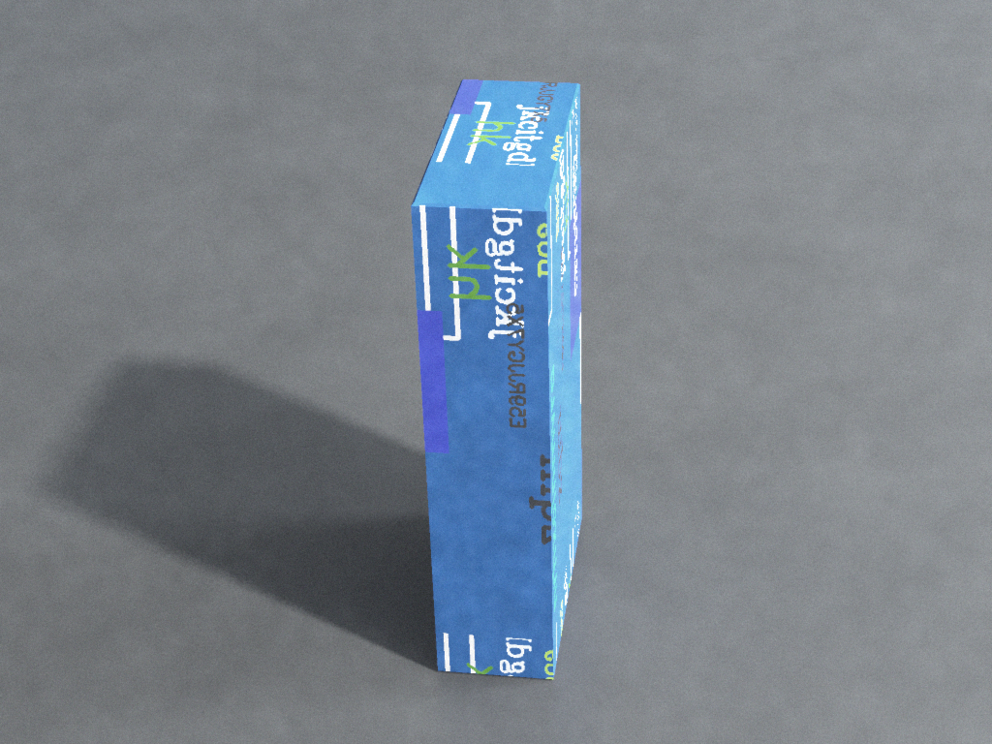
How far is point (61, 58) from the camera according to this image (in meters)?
1.090

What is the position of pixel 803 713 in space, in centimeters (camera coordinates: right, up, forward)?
(10.0, -11.1, 59.8)

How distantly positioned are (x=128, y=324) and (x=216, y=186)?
139 mm

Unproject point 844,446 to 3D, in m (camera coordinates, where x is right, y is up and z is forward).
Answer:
(0.137, -0.029, 0.726)

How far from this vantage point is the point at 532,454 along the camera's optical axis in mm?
566

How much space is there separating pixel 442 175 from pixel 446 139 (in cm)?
2.6

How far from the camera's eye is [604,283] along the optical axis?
0.842 m

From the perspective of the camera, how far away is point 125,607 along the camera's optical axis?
0.653 metres

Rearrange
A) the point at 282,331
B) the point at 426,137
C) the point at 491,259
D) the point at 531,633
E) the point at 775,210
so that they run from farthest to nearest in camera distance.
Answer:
the point at 426,137
the point at 775,210
the point at 282,331
the point at 531,633
the point at 491,259

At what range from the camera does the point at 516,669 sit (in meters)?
0.614

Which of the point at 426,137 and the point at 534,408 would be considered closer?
the point at 534,408

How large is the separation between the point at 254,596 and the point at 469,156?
19.5cm

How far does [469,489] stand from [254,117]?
48.4 cm

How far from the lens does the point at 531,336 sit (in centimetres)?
54.4

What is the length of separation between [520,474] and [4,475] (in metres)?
0.254

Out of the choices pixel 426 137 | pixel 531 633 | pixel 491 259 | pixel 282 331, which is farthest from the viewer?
pixel 426 137

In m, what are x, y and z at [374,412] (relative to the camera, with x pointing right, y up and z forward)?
(-0.050, -0.017, 0.756)

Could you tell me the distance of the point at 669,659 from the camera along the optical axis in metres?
0.622

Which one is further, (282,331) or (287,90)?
(287,90)

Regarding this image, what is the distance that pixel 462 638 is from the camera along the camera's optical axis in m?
0.610

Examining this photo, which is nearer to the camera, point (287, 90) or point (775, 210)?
point (775, 210)

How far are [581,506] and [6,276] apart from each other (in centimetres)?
32.5

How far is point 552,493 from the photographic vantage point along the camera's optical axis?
0.579 m
